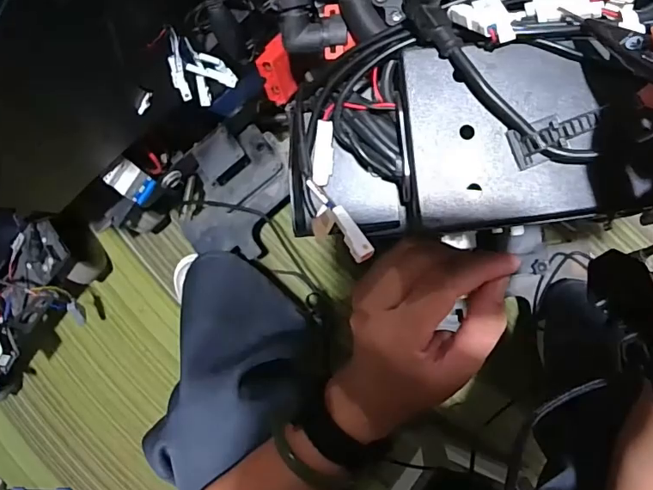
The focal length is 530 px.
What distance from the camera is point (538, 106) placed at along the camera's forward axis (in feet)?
0.666

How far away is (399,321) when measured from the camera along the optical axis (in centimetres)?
24.0

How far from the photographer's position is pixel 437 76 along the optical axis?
0.208 m

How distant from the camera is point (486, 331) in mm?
248

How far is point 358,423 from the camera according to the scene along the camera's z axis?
0.290 m

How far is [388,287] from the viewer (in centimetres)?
25.0

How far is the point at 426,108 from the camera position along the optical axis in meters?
0.209

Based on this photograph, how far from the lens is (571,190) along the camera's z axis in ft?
0.668

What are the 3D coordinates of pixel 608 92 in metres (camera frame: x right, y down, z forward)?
(0.122, -0.065, 0.200)

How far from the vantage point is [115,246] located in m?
0.891

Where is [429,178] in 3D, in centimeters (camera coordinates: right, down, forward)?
(4.1, -2.7, 21.0)

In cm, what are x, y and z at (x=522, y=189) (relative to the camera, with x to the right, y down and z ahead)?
(8.0, -2.2, 20.6)
